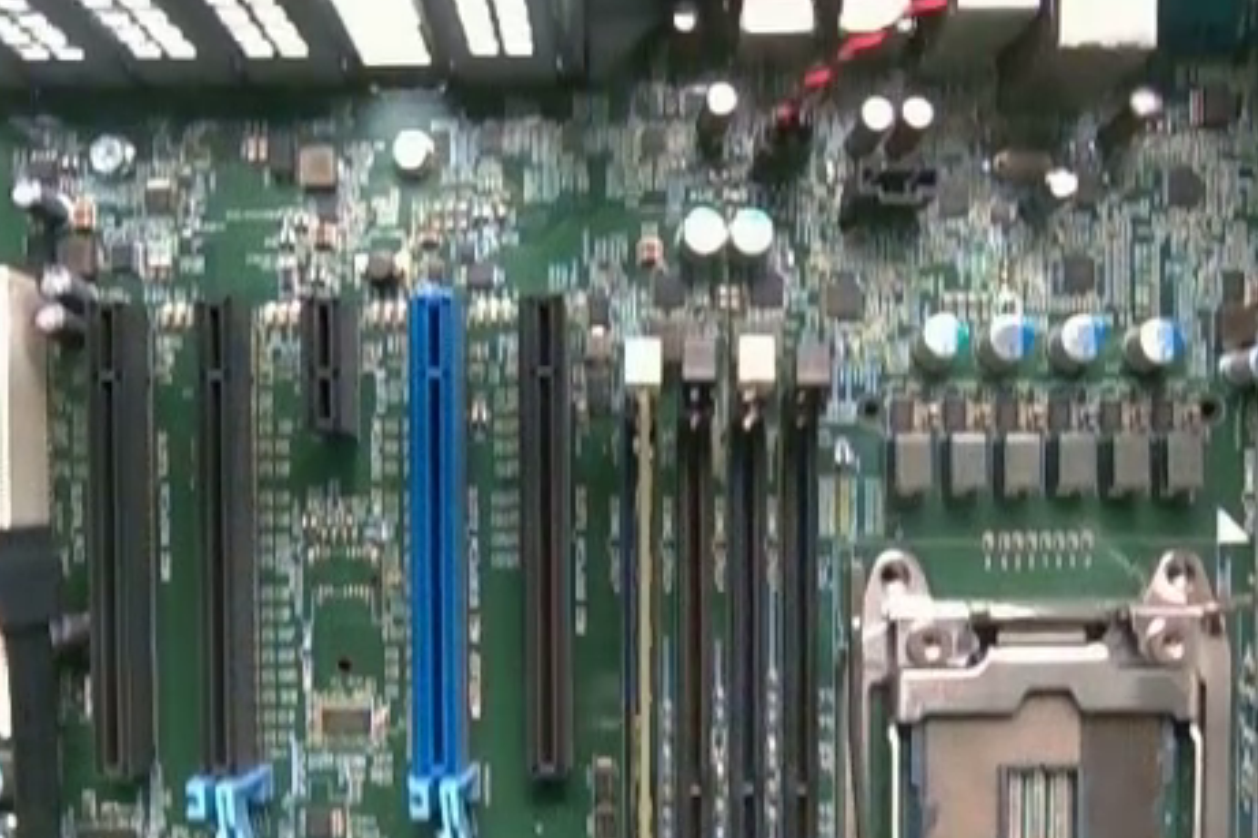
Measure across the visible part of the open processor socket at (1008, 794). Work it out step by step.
Physical span ≈ 6.8 cm
Edges: (889, 796), (1230, 791)
Span in pixels = sqrt((1230 - 889)^2 + (796 - 791)^2) = 341 px
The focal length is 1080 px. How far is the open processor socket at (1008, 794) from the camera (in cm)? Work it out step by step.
Depth = focal length * physical span / span in pixels = 1080 * 6.8 / 341 = 21.5 cm
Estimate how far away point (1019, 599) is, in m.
0.21
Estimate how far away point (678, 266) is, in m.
0.21
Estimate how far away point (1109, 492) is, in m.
0.21
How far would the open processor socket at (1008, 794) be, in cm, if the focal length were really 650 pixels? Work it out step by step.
Depth = focal length * physical span / span in pixels = 650 * 6.8 / 341 = 13.0 cm
